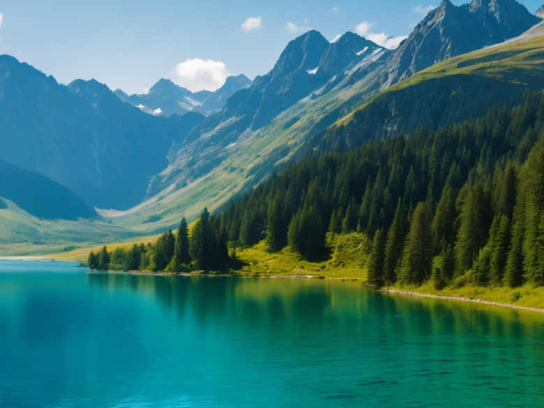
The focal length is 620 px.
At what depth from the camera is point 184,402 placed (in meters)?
42.0

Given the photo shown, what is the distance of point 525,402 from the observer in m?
43.5

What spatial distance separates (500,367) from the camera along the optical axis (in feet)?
185

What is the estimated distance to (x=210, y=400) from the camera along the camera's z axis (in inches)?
1683

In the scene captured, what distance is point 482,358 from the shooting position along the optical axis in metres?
60.9

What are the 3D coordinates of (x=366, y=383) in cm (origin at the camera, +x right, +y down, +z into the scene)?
(651, 1382, 4934)

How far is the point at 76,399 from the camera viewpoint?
135ft

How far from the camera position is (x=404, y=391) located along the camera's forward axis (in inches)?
1850

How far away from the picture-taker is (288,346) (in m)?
67.9

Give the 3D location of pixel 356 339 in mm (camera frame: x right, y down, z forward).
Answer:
(8485, 15477, 73003)

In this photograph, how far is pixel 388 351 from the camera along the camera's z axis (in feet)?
214

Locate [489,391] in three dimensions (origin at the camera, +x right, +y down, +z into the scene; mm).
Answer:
(14153, 13235, 47147)
